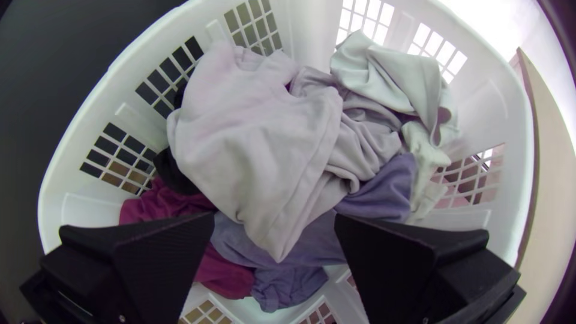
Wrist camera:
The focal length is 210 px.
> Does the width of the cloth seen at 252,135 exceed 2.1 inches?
Yes
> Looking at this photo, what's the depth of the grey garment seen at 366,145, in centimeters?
About 18.5 centimeters
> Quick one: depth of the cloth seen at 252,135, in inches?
About 6.7 inches
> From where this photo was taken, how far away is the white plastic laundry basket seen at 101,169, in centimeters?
About 20.5 centimeters
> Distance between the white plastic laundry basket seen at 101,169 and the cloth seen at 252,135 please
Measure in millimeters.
About 217 millimeters
